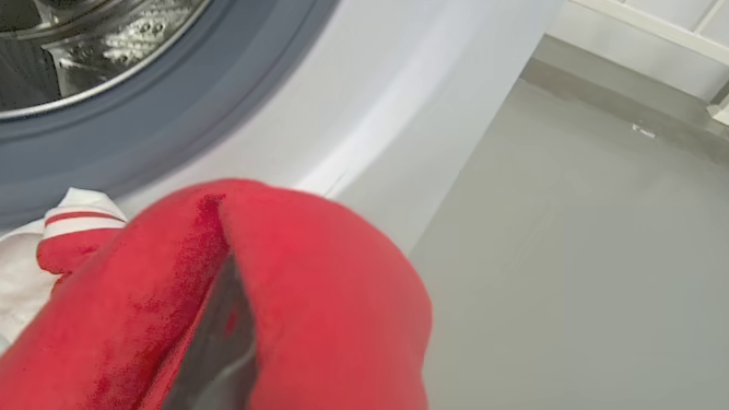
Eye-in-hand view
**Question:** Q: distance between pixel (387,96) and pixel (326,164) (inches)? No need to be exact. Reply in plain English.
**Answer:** A straight line from pixel (387,96) to pixel (326,164) would be 2in long.

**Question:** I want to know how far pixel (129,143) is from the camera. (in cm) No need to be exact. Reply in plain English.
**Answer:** The depth of pixel (129,143) is 27cm.

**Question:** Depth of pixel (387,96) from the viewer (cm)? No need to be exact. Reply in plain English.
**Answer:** Measured from the camera, pixel (387,96) is 33cm away.

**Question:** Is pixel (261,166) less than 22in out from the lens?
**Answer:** yes

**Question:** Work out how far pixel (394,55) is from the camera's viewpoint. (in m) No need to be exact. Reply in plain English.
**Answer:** Relative to the camera, pixel (394,55) sits at a depth of 0.32m.

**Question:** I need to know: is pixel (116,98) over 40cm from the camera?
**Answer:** no

